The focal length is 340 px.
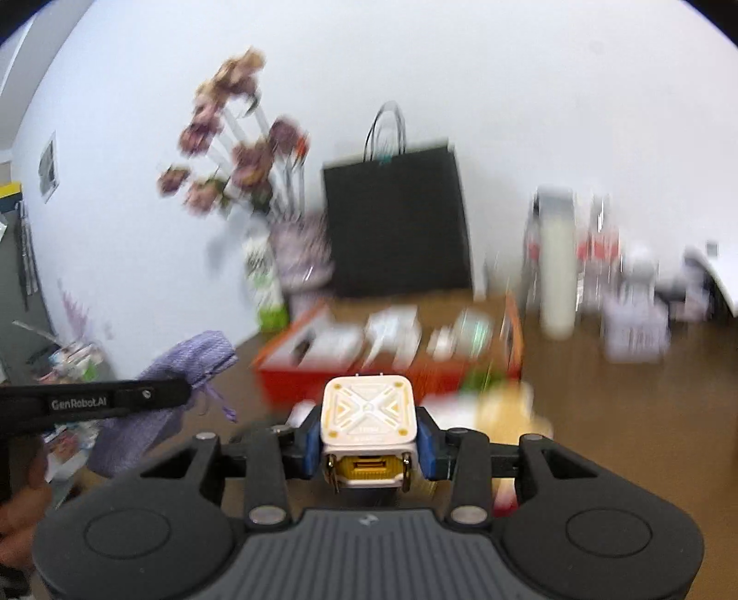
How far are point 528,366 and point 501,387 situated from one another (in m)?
0.14

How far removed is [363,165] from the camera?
1.850 ft

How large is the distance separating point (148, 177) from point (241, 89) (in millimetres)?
728

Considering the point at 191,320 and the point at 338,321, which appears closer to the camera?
the point at 338,321

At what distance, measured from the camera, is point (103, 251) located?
1.10 m

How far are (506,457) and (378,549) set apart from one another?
52 mm

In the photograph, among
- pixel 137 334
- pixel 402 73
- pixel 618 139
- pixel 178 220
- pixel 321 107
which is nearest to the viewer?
pixel 618 139

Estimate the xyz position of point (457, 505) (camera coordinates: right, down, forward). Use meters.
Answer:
(0.017, 0.034, 0.059)

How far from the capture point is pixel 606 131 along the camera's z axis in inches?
17.78

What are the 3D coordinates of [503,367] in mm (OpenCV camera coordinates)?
(133, 36, 325)

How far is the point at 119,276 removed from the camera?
1.11 metres

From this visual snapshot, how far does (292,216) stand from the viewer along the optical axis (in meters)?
0.63

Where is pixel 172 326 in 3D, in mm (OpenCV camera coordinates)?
(-706, -16, 1079)

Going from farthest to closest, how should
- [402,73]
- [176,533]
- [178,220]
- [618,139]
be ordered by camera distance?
1. [178,220]
2. [402,73]
3. [618,139]
4. [176,533]

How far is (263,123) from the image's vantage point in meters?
0.67

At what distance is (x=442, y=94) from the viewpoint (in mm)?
539

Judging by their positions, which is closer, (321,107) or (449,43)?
(449,43)

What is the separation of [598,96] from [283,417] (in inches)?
30.46

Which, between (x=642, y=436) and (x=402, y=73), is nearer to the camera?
(x=642, y=436)

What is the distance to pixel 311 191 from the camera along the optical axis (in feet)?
2.32

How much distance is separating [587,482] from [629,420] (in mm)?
336

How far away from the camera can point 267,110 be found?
66.0 centimetres

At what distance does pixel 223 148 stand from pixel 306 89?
271mm
